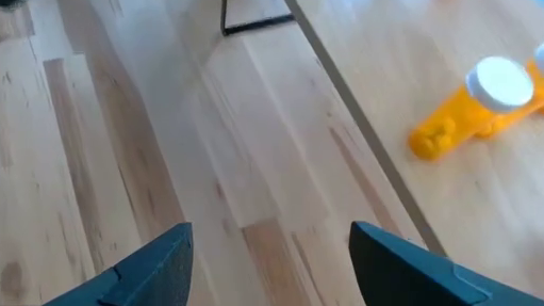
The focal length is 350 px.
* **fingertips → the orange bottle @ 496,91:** 12 cm
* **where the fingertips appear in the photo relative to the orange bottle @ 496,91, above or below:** below
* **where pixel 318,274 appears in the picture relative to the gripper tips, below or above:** below
